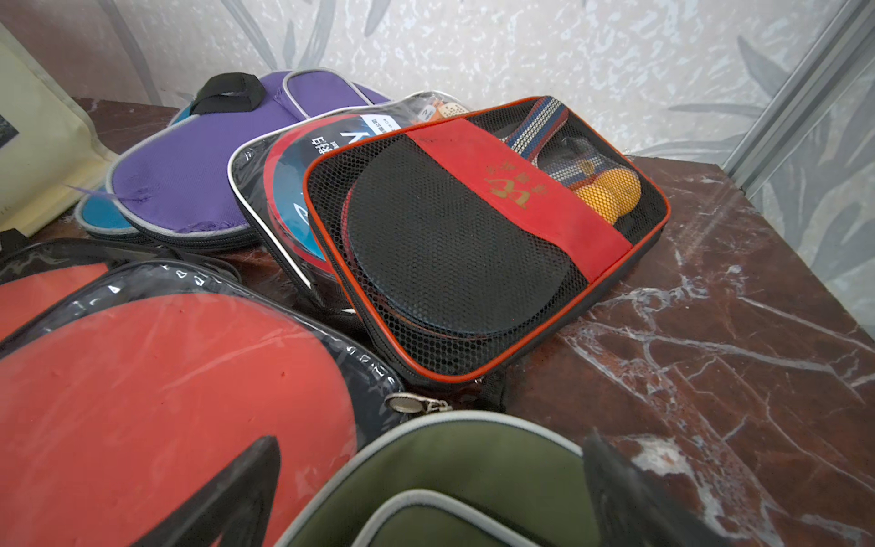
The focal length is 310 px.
State whether the black strap at (232, 92) appears left or right of the gripper. Answer in JSON.
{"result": "left"}
What is the remaining forward travel for the fingers to reach the black strap at (232, 92) (mm)? Answer in JSON.
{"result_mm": 256}
To center the gripper's aim on the black strap at (232, 92), which vertical direction in the camera picture? Answer in JSON.
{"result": "up"}
